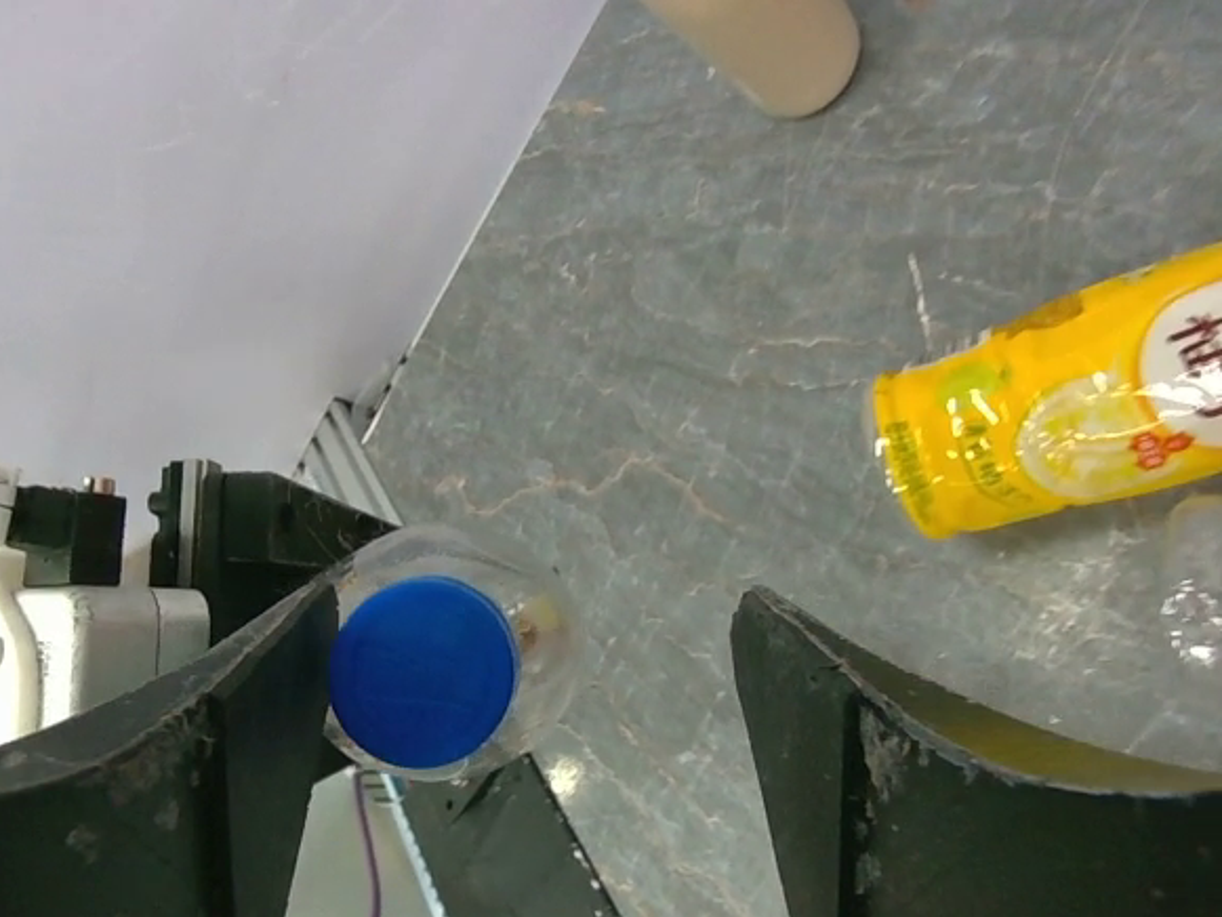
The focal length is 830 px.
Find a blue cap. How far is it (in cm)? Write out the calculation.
Position in the image: (425, 661)
Endpoints: (423, 577), (423, 768)
Size in the image = 768 − 577 = 191 px
True size ≈ 3.0 cm
Distance = focal length × true size / size in the image = 830 × 3.0 / 191 = 13.0 cm
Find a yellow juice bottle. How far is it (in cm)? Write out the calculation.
Position in the image: (1084, 400)
Endpoints: (1036, 312), (1099, 502)
Size in the image = √((1099 − 1036)² + (502 − 312)²) = 200 px
True size ≈ 6.6 cm
Distance = focal length × true size / size in the image = 830 × 6.6 / 200 = 27.4 cm
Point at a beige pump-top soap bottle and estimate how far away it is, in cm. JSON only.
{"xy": [785, 51], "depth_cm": 39.0}
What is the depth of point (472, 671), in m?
0.129
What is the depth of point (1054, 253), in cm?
32.5
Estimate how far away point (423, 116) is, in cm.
64.9
